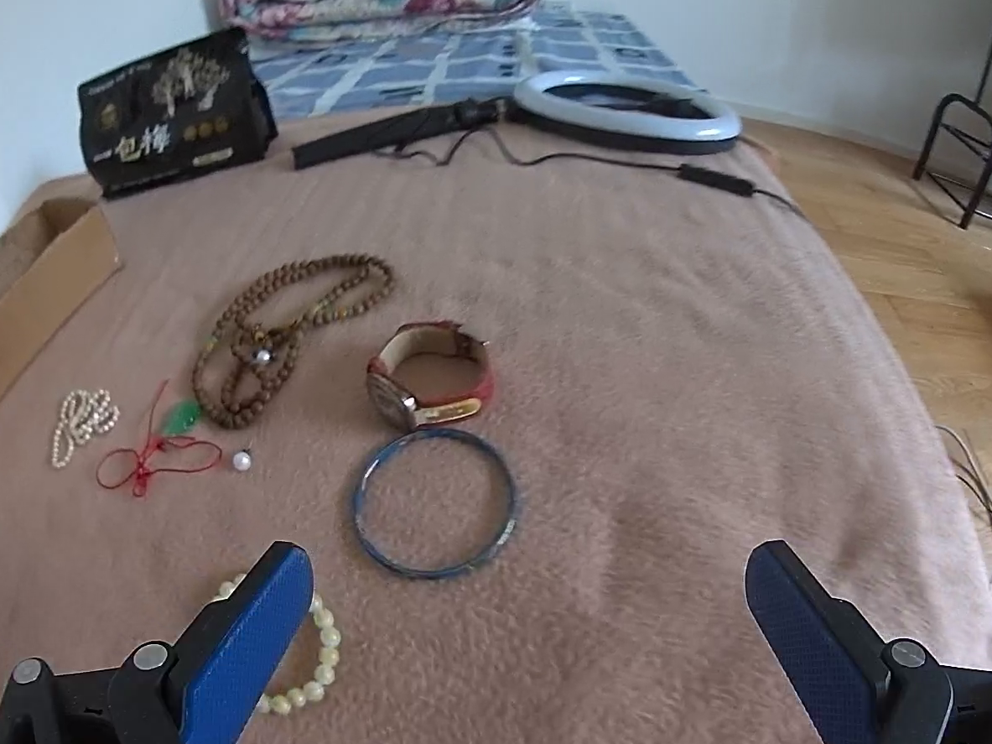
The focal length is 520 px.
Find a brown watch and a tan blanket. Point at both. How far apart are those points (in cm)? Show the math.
Brown watch: pixel (439, 339), depth ≈ 25.4 cm
Tan blanket: pixel (574, 732), depth ≈ 15.0 cm
Offset across the image ≈ 15.6 cm
Depth offset = 25.4 − 15.0 = 10.4 cm
Straight-line distance = √(offset across the image² + depth offset²) = √(15.6² + 10.4²) = 18.7 cm
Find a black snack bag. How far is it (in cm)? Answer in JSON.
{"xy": [184, 111], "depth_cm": 38.9}
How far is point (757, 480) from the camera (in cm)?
21.8
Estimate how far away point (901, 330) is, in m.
0.789
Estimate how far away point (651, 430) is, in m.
0.234
